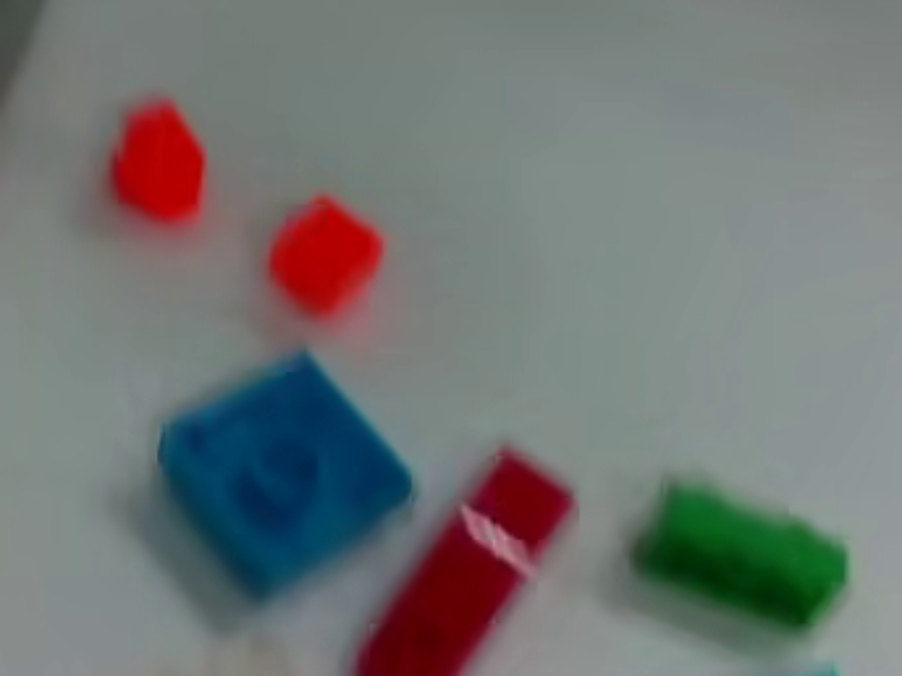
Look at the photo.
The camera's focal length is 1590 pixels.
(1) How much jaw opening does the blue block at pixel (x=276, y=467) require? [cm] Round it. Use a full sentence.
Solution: For the blue block at pixel (x=276, y=467), the width is 3cm.
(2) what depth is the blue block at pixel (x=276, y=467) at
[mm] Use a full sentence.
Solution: Relative to the camera, the blue block at pixel (x=276, y=467) sits at a depth of 266mm.
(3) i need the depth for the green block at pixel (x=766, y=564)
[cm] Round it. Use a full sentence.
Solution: Along the camera's viewing axis, the green block at pixel (x=766, y=564) is 27cm out.
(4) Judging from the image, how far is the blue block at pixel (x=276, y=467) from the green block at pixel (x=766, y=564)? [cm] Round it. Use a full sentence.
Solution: The direct distance between the blue block at pixel (x=276, y=467) and the green block at pixel (x=766, y=564) works out to 8cm.
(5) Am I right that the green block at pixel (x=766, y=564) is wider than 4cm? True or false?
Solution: false
